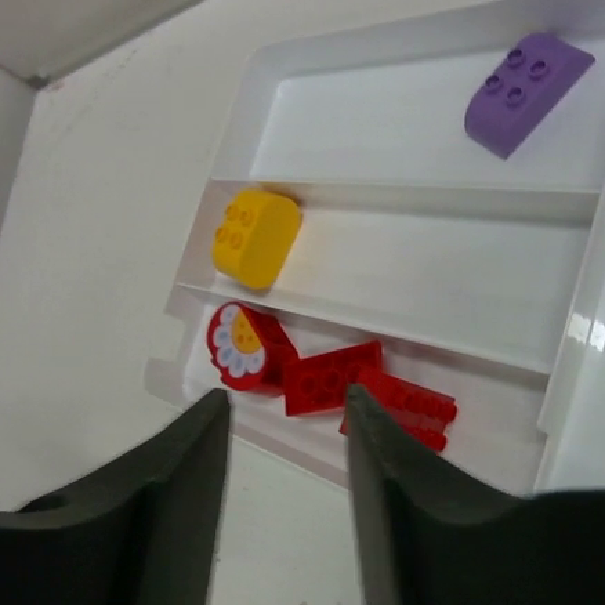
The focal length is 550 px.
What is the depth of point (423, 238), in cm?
31.1
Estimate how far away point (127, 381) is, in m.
0.450
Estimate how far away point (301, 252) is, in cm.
36.4
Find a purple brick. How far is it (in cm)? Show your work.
Position in the image: (542, 68)
Opposite edges: (499, 67), (547, 111)
Size in pixels = √((547 − 499)² + (111 − 67)²) = 65 px
Real size ≈ 3.4 cm
Distance from the camera = focal length × real size / size in pixels = 550 × 3.4 / 65 = 28.8 cm
